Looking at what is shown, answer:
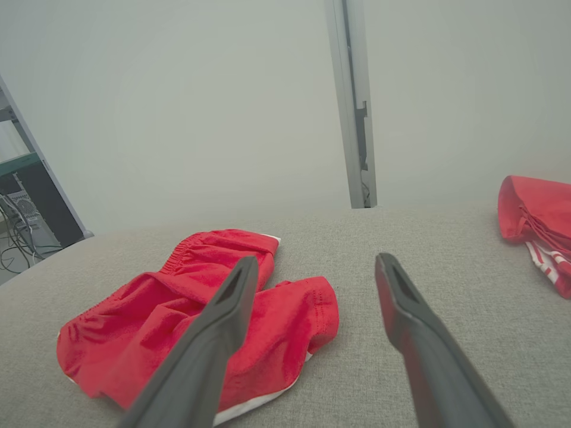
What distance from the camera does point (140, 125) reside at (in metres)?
0.850

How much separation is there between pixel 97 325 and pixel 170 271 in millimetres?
80

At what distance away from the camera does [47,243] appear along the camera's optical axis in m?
1.599

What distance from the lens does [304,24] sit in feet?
2.086

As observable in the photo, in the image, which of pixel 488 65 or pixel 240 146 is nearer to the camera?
pixel 488 65

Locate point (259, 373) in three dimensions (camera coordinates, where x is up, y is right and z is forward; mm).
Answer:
(-106, -17, 189)

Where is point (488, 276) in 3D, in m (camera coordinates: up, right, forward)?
(-0.057, 0.186, 0.249)

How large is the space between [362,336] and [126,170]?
910 millimetres

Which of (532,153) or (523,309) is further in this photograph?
(532,153)

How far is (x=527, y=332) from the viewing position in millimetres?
189

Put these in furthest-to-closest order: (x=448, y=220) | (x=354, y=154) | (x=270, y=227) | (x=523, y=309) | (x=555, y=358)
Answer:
(x=354, y=154) → (x=270, y=227) → (x=448, y=220) → (x=523, y=309) → (x=555, y=358)

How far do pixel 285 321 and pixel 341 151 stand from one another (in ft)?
1.905

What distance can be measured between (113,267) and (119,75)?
58.5cm

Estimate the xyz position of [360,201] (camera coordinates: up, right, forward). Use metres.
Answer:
(0.034, 0.198, 0.766)

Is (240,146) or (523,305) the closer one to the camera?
(523,305)

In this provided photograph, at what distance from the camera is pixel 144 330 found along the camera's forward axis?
20.2 cm

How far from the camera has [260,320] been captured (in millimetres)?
221

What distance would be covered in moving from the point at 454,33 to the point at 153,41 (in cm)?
66.0

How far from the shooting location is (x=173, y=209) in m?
0.942

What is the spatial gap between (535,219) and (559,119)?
47.1 cm

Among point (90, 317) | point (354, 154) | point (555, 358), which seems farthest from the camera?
point (354, 154)

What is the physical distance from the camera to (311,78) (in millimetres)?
675

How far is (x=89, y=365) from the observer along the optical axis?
236mm
